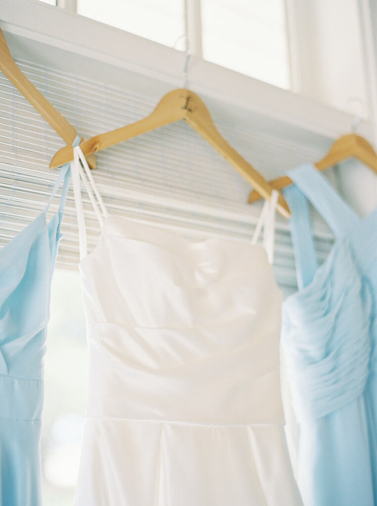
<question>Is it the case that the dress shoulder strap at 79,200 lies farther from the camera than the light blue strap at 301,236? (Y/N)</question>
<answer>N</answer>
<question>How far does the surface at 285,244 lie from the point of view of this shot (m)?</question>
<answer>1.60</answer>
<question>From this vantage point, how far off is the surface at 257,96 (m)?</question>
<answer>1.56</answer>
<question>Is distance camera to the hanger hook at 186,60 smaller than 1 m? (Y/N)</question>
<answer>N</answer>
